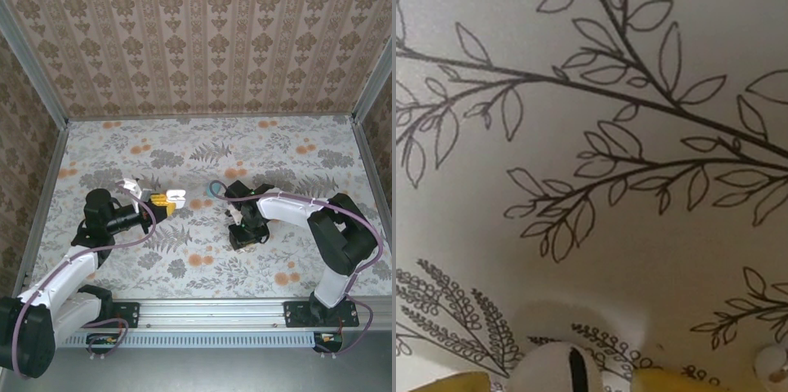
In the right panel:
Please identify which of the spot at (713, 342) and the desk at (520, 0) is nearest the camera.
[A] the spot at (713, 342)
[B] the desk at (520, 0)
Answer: B
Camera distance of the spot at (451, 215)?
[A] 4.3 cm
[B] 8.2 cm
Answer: B
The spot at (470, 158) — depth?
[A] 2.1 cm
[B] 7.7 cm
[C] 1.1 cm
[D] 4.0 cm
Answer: B
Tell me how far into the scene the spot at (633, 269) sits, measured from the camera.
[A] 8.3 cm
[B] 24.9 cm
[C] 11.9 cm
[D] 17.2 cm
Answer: A
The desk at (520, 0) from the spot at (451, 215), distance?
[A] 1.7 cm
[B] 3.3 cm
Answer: B
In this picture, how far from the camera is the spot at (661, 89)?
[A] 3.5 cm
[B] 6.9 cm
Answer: B
